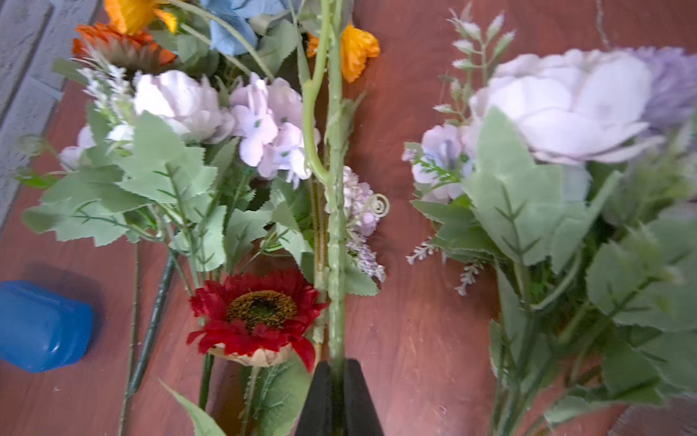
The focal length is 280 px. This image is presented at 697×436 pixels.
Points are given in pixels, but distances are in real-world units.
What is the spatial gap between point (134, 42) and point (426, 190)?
0.317 meters

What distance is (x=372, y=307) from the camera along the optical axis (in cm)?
20.5

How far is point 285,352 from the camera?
0.170 metres

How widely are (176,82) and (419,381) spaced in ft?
0.727

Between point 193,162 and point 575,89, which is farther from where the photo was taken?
point 193,162

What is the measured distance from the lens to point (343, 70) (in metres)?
0.242

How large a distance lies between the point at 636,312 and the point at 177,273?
311 mm

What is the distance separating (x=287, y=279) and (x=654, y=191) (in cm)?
20.3

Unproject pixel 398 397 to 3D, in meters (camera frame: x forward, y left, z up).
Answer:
(0.187, -0.032, -0.111)

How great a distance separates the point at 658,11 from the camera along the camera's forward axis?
20.2 centimetres

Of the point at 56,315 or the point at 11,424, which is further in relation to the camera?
the point at 11,424

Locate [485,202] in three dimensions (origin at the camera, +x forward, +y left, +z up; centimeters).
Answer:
(13.0, -6.2, 0.7)

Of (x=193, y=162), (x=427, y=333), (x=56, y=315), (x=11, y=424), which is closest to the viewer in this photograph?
(x=193, y=162)

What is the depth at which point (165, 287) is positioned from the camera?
0.247 m

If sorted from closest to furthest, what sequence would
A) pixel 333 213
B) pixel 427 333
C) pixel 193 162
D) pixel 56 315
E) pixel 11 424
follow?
pixel 333 213 < pixel 193 162 < pixel 427 333 < pixel 56 315 < pixel 11 424

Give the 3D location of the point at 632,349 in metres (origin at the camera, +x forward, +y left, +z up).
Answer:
(0.127, -0.122, -0.053)

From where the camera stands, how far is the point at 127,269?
27.5 cm

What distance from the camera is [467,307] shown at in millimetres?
189

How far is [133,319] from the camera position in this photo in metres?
0.255

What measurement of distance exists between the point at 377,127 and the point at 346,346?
16.4 cm

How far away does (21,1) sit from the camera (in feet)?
1.252

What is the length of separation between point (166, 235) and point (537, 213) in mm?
239
